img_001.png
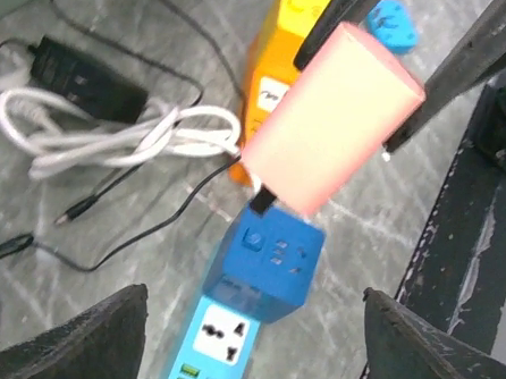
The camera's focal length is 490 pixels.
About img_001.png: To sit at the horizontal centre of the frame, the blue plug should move left.
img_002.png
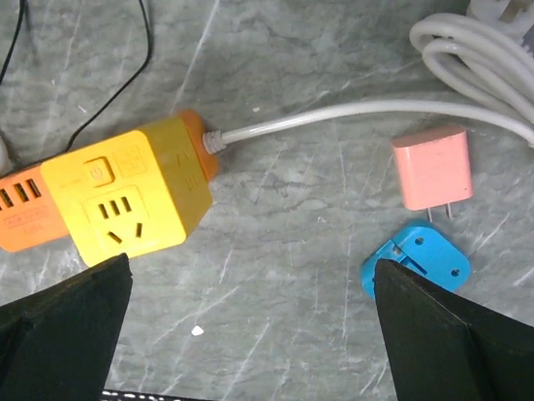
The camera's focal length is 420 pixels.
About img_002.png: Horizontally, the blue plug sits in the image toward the right.
